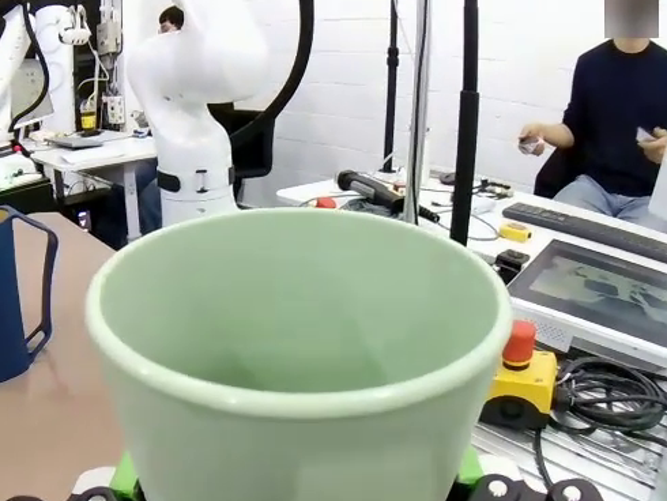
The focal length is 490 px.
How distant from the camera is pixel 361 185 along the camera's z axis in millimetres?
1056

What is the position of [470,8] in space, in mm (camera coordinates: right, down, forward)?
(158, -274, 500)

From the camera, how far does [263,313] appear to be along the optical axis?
0.13m

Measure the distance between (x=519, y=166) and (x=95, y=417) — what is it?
7.488 ft

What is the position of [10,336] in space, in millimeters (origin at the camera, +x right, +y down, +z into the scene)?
(-228, 59, 292)

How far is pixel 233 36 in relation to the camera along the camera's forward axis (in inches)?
23.22

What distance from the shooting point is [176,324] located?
118 millimetres

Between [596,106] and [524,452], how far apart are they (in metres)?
1.36

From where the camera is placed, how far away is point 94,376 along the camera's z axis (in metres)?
0.32

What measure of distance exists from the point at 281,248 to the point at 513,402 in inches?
16.80

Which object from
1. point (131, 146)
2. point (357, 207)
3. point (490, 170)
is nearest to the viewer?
point (357, 207)

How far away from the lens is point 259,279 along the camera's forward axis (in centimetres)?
13.0

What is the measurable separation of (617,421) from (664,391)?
0.12 metres

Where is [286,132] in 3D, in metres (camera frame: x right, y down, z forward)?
(-0.308, -0.796, 3.255)

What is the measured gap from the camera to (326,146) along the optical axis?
304.8 cm

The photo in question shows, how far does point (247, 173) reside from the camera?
9.181 feet

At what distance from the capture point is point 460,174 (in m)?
0.56

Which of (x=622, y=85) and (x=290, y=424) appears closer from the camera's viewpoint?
(x=290, y=424)

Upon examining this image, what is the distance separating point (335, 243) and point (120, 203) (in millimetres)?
2450

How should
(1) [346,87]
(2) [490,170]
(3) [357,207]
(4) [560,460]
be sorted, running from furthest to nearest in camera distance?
(1) [346,87] > (2) [490,170] > (3) [357,207] > (4) [560,460]

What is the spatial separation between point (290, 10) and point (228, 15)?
2657 mm

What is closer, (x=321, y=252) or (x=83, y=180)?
(x=321, y=252)

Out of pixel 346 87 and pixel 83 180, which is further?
pixel 346 87
